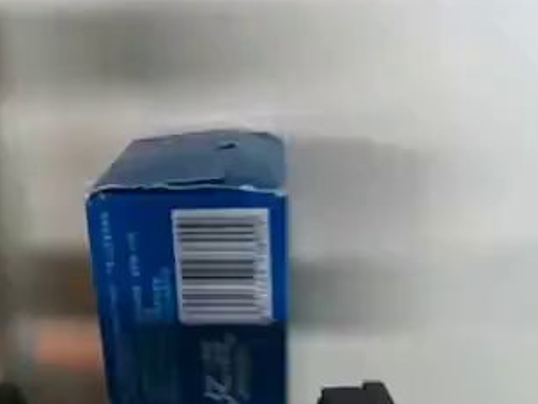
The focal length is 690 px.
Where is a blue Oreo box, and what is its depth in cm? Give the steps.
Location: (197, 372)
Edges: (103, 367), (285, 365)
Size in the image = sqrt((285 - 103)^2 + (367 - 365)^2) = 182 px
Real size: about 5.2 cm
Distance = focal length * real size / size in the image = 690 * 5.2 / 182 = 19.7 cm
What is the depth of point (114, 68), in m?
0.23
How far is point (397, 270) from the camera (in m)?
0.24
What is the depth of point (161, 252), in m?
0.18
